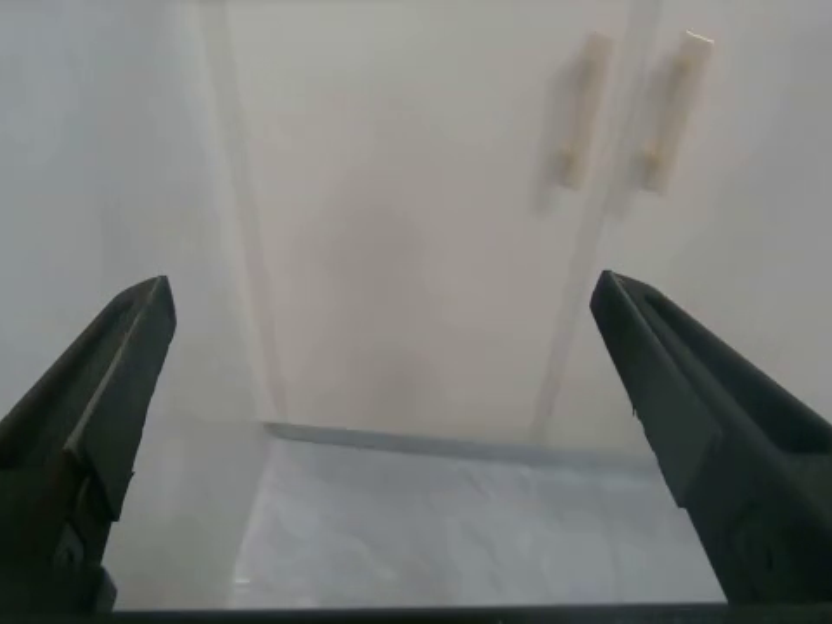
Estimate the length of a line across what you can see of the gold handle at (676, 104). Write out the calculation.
Actual size ≈ 15.2 cm
Edge pixels: (650, 187), (699, 36)
Size in the image = √((699 − 650)² + (187 − 36)²) = 159 px
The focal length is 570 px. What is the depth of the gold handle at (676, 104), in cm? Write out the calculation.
Depth = focal length × actual size ÷ size in the image = 570 × 15.2 ÷ 159 = 54.5 cm
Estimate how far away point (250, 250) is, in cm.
74.2
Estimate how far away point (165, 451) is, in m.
0.624
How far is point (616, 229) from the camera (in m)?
0.656
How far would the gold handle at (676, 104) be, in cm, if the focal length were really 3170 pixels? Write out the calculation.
Depth = focal length × actual size ÷ size in the image = 3170 × 15.2 ÷ 159 = 303.0 cm
